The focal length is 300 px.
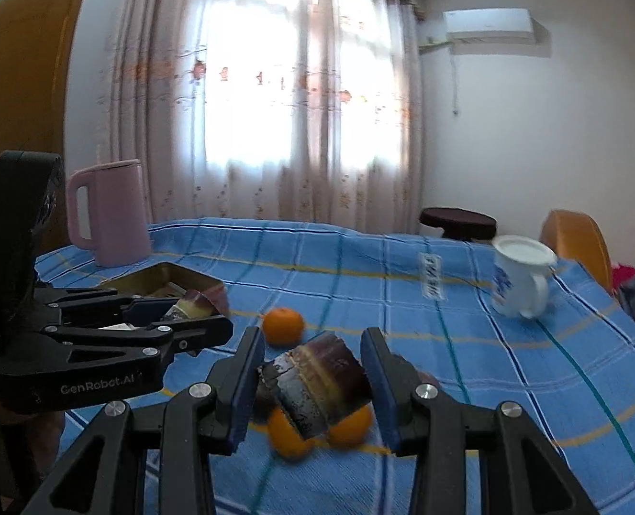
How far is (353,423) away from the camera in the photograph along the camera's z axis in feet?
0.59

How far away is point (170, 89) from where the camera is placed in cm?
97.1

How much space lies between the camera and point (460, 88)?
204.0 centimetres

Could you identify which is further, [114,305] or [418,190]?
[418,190]

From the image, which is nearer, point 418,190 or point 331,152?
point 331,152

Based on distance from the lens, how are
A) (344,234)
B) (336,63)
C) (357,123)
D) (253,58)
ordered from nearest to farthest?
(344,234) < (253,58) < (336,63) < (357,123)

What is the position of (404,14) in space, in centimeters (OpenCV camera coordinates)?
(78.2, -215.1, 184.3)

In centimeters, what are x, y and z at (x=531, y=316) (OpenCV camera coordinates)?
(29.0, 7.9, 31.5)

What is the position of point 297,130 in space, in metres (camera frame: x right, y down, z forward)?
(-0.102, -0.679, 1.466)

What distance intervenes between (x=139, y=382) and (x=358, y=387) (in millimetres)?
86

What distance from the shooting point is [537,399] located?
0.20 m

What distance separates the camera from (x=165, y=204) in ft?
3.66

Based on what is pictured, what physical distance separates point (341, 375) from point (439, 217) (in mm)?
2079

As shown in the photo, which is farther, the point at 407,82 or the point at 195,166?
the point at 407,82

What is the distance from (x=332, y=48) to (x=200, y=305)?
1830mm

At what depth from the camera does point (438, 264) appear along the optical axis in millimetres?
454

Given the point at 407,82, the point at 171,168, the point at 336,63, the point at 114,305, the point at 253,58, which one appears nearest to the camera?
the point at 114,305

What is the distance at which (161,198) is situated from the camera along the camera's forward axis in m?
1.10

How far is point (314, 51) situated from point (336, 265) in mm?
1451

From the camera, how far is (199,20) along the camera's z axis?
93.1 cm

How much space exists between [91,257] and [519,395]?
0.80 meters

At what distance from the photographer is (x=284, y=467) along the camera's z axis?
162 millimetres

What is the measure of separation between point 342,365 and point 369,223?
2.15m
